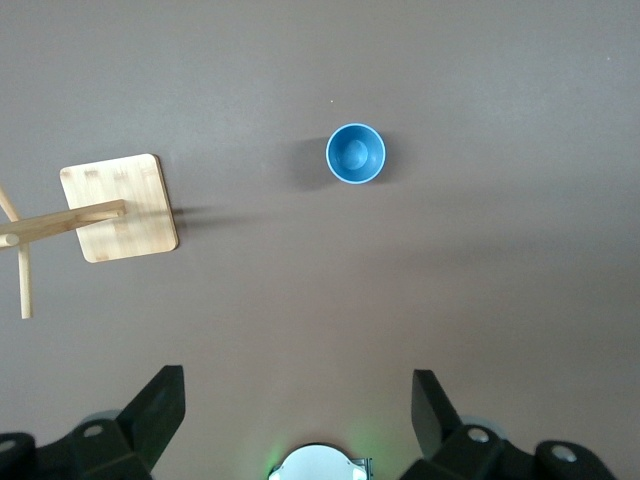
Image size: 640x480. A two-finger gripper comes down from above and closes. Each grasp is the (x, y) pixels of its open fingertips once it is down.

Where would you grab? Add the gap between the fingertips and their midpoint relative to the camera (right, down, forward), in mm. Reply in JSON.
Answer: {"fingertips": [[355, 187], [370, 124]], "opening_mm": 90, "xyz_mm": [56, -126, 554]}

